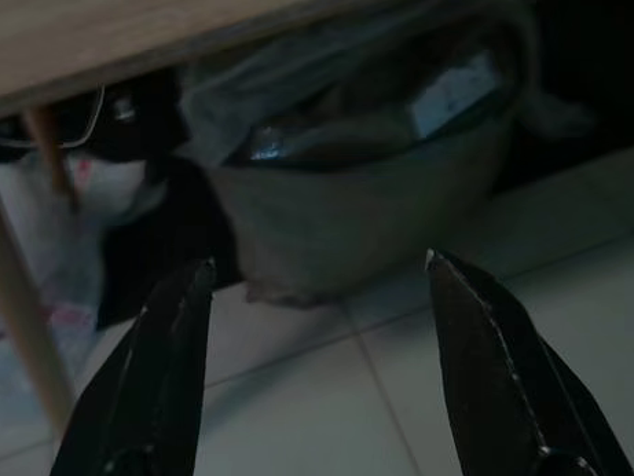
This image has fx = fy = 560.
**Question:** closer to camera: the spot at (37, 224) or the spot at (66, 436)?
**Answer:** The spot at (66, 436)

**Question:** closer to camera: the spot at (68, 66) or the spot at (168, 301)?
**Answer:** The spot at (168, 301)

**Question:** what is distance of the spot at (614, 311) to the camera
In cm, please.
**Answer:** 93cm

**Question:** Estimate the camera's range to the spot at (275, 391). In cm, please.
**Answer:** 92cm

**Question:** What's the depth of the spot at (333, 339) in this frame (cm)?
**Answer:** 97cm

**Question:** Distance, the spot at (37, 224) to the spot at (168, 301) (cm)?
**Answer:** 94cm

